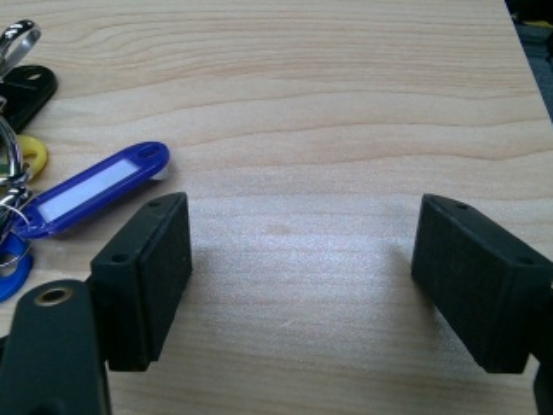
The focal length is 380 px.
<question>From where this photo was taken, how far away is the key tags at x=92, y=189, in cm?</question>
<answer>10.8</answer>
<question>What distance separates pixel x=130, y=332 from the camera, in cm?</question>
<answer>6.6</answer>
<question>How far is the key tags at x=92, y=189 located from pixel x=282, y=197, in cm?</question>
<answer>5.6</answer>
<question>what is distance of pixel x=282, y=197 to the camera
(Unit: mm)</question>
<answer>119</answer>
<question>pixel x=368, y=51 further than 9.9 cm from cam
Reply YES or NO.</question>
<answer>YES.</answer>
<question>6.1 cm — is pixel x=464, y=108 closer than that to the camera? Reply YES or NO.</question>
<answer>NO.</answer>
